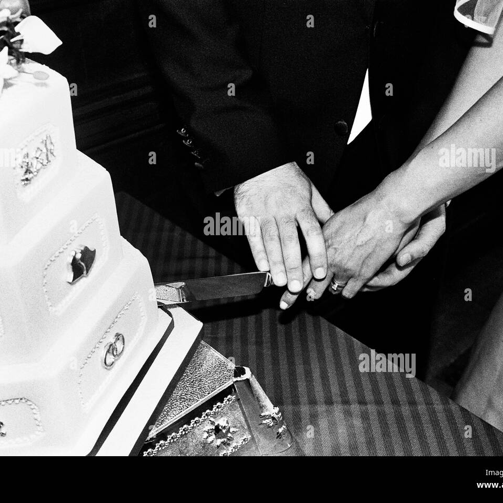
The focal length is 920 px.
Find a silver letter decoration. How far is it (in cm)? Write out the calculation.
Location: (37, 160)
Opposite edges: (20, 183), (52, 140)
Apparent span = sqrt((52 - 20)^2 + (183 - 140)^2) = 54 px
Actual span ≈ 5.4 cm
Distance = focal length * actual span / apparent span = 920 * 5.4 / 54 = 92.0 cm
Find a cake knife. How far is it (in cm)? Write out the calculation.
Location: (213, 287)
Opposite edges: (157, 294), (272, 280)
Apparent span = sqrt((272 - 157)^2 + (294 - 280)^2) = 116 px
Actual span ≈ 14.5 cm
Distance = focal length * actual span / apparent span = 920 * 14.5 / 116 = 115.0 cm
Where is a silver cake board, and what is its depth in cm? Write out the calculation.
Location: (150, 388)
Opposite edges: (109, 455), (193, 317)
Apparent span = sqrt((193 - 109)^2 + (455 - 317)^2) = 162 px
Actual span ≈ 18.7 cm
Distance = focal length * actual span / apparent span = 920 * 18.7 / 162 = 106.2 cm
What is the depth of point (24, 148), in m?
0.906
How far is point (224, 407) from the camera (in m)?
1.094
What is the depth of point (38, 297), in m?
0.932
